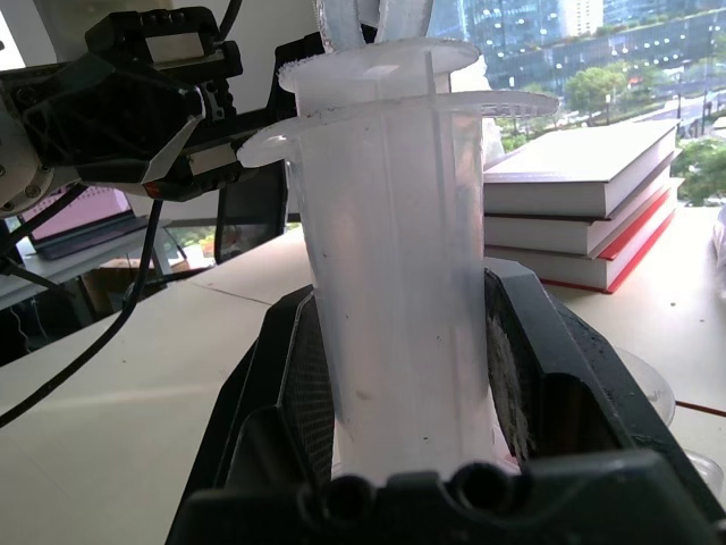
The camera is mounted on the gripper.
what depth is the spot at (422, 377) at
Answer in inches. Round it. Digits only.
Answer: 3
Estimate the real-world distance between the spot at (605, 298) and the spot at (467, 460). Answer in inches. Round it. Digits only.
Answer: 15
what depth is the spot at (374, 76) at
Answer in inches. Round it. Digits only.
Answer: 3
